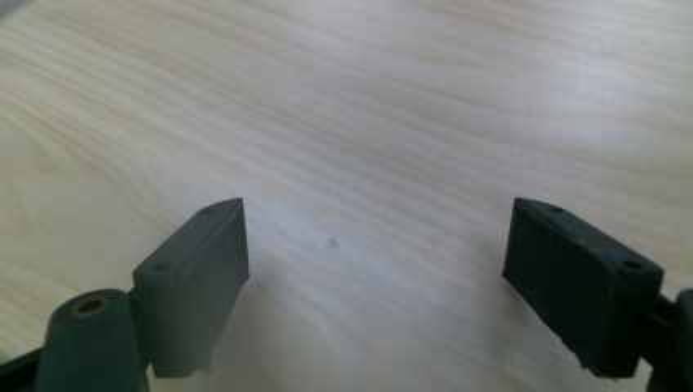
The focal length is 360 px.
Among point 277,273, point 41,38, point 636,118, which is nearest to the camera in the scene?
point 277,273

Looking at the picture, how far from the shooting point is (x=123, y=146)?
0.133 metres

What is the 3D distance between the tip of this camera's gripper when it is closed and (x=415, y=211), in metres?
0.015

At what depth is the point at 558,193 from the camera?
0.117 meters

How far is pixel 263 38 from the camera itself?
0.522 feet

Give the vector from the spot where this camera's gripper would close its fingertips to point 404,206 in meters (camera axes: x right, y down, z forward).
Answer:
(0.011, -0.005, 0.004)

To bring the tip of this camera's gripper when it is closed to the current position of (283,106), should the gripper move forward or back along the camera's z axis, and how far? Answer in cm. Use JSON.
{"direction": "forward", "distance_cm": 2.7}

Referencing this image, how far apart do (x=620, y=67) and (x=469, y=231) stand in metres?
0.101

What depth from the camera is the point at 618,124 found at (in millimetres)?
129

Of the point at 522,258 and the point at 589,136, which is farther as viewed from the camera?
the point at 589,136

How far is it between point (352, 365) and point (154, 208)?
8.2 centimetres

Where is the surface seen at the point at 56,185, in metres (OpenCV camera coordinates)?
(-0.103, -0.004, 0.126)

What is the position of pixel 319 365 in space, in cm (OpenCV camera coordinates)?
(-0.7, 4.6, 9.5)

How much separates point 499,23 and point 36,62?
208 millimetres

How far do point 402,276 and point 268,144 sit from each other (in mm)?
67

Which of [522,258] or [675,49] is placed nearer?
[522,258]

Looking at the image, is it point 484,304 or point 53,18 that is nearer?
point 484,304

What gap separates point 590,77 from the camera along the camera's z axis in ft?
0.462

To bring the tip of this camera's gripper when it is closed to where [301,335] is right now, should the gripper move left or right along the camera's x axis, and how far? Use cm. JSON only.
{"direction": "left", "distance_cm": 2.1}

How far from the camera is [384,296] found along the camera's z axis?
0.103 m

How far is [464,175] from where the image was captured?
0.122m

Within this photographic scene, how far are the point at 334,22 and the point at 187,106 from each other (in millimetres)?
77

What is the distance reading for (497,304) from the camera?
0.332ft

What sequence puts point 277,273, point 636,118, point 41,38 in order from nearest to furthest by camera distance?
point 277,273, point 636,118, point 41,38

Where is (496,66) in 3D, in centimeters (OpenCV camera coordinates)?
(6.2, -5.4, 14.6)

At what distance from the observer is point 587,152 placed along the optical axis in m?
0.124
